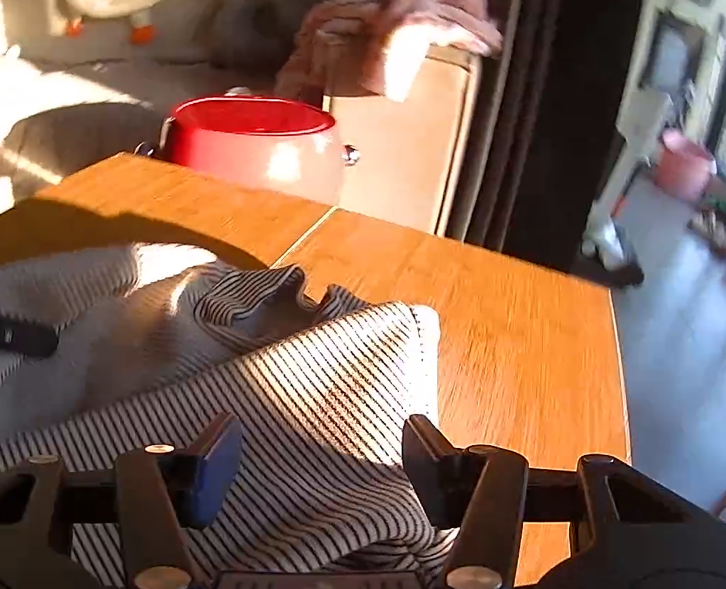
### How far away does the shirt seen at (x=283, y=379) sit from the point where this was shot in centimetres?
23.1 cm

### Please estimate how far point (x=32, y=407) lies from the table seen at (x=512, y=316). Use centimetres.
32.7 cm

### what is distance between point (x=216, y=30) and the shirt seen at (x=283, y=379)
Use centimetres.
140.1 cm

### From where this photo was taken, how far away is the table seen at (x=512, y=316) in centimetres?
39.5 cm

